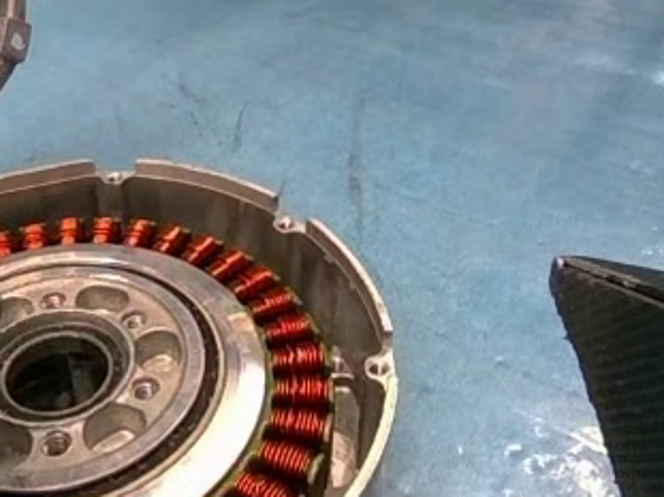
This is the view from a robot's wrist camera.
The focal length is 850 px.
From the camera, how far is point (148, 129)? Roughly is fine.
22 cm
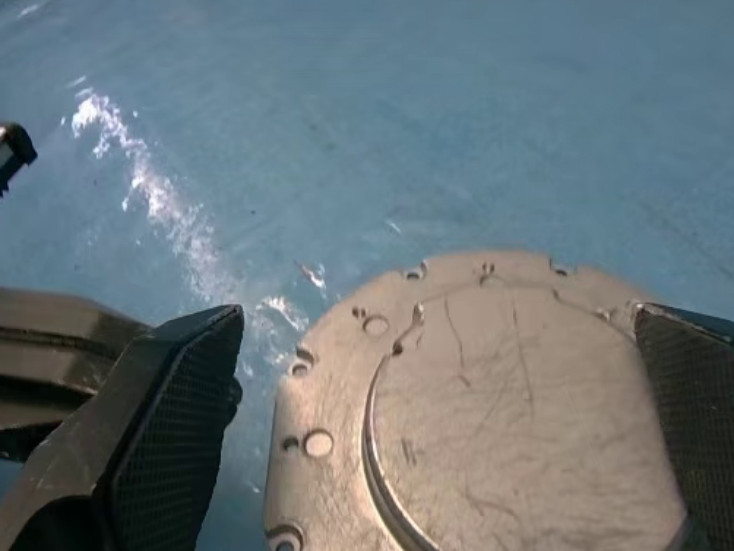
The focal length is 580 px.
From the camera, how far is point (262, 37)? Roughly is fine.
32 cm
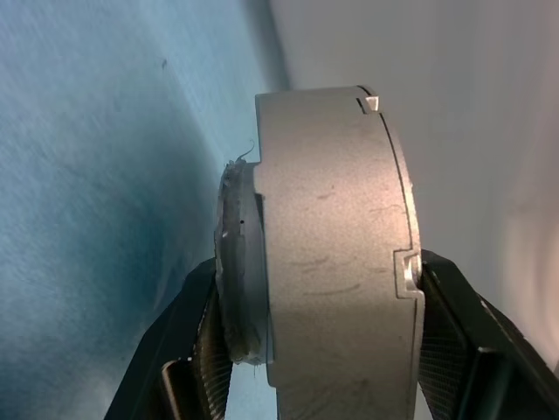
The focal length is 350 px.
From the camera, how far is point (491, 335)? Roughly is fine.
6 cm
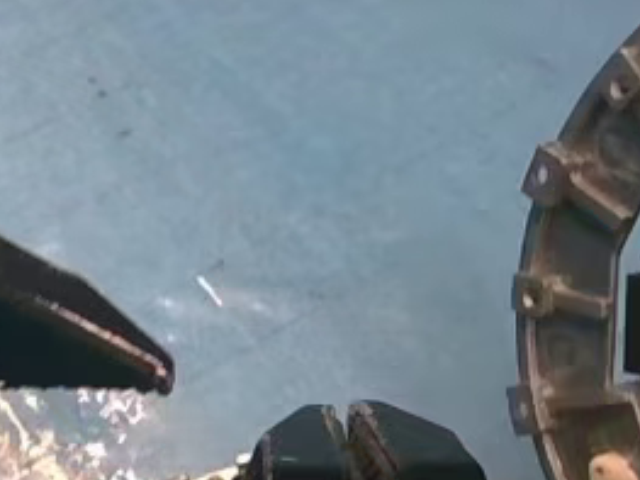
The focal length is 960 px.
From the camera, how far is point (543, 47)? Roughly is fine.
28 cm
